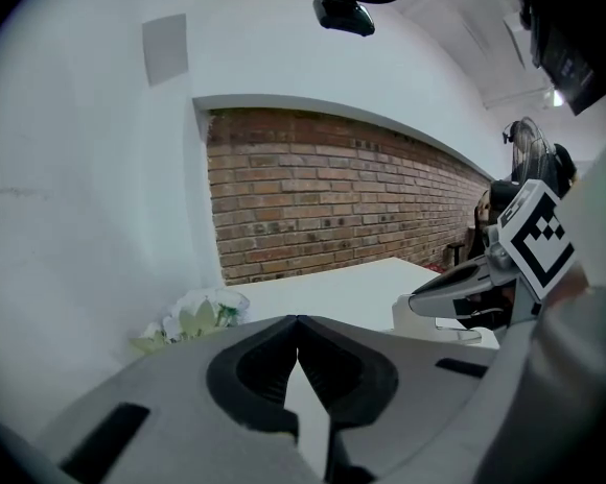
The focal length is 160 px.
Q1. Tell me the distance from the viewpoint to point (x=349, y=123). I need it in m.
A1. about 0.708 metres

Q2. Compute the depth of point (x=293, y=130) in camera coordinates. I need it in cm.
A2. about 63.4 centimetres

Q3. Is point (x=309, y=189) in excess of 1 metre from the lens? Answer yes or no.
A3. no

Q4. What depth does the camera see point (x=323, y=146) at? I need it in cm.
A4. about 69.2 centimetres

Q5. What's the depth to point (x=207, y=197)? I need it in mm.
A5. about 562 millimetres

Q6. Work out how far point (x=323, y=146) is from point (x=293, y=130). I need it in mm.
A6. about 163 millimetres

